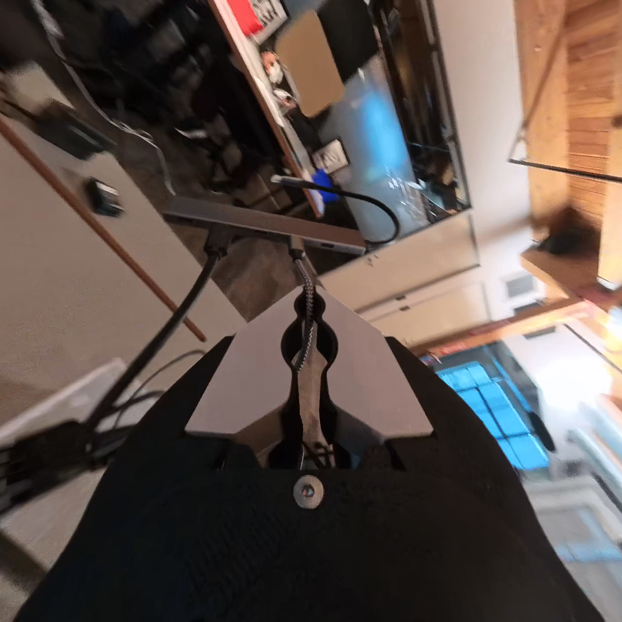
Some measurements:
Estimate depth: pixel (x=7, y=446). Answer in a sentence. From the viewpoint of this photo, pixel (x=7, y=446) is 0.183 metres away.
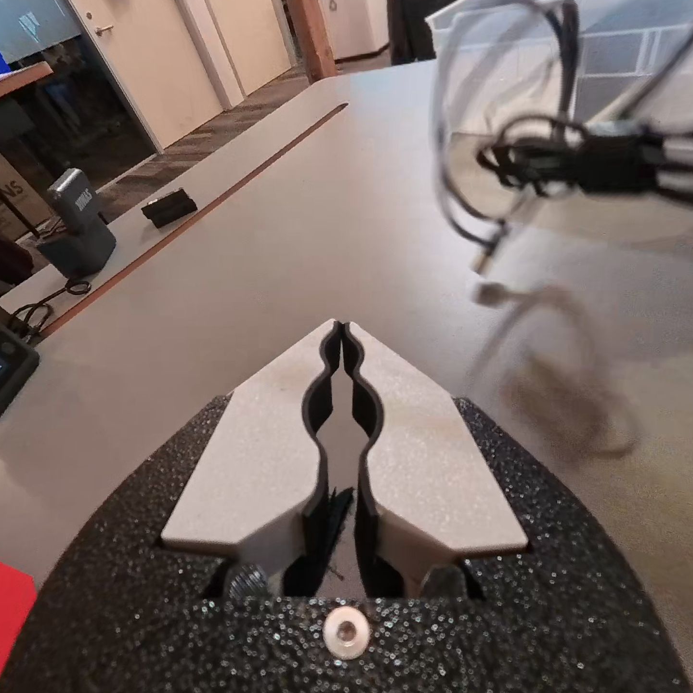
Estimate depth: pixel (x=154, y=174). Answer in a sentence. From the viewpoint of this photo, pixel (x=154, y=174) is 3.322 metres away.
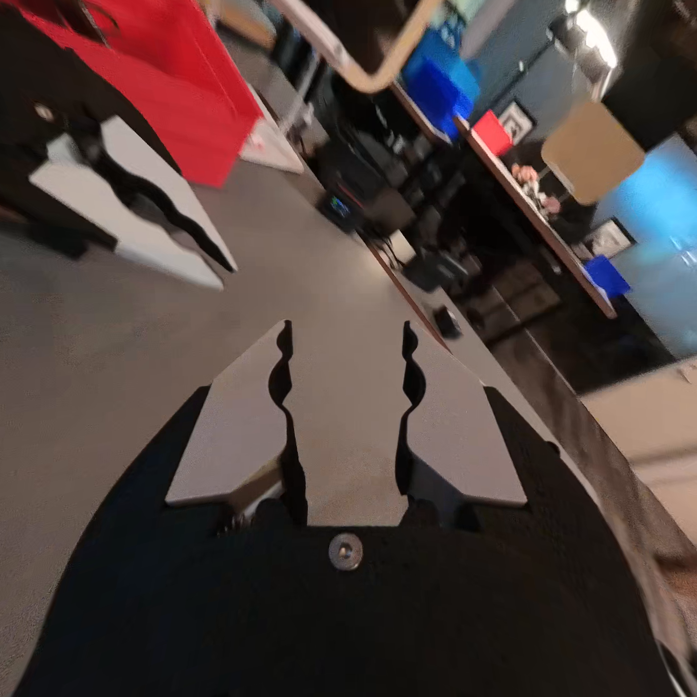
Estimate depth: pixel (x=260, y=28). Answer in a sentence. From the viewpoint of this photo, pixel (x=260, y=28) is 0.628 metres away.
